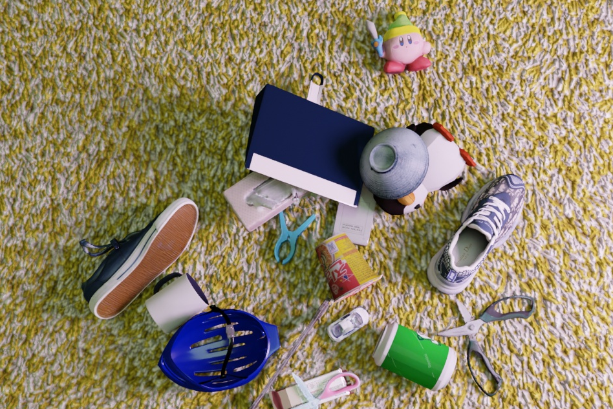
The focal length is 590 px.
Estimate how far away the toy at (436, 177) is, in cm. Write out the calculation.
Opposite edges: (376, 203), (452, 135)
Physical span ≈ 20.1 cm
Apparent span = sqrt((452 - 376)^2 + (203 - 135)^2) = 102 px
Depth = focal length * physical span / apparent span = 590 * 20.1 / 102 = 116.3 cm
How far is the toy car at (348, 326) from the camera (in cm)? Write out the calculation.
Opposite edges: (329, 336), (367, 312)
Physical span ≈ 8.9 cm
Apparent span = sqrt((367 - 329)^2 + (336 - 312)^2) = 45 px
Depth = focal length * physical span / apparent span = 590 * 8.9 / 45 = 116.7 cm
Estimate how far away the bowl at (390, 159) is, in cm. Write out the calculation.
Opposite edges: (394, 127), (394, 199)
Physical span ≈ 13.2 cm
Apparent span = 199 - 127 = 72 px
Depth = focal length * physical span / apparent span = 590 * 13.2 / 72 = 108.2 cm
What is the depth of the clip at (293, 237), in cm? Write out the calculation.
Opposite edges: (283, 211), (283, 264)
Physical span ≈ 10.6 cm
Apparent span = 264 - 211 = 53 px
Depth = focal length * physical span / apparent span = 590 * 10.6 / 53 = 118.0 cm
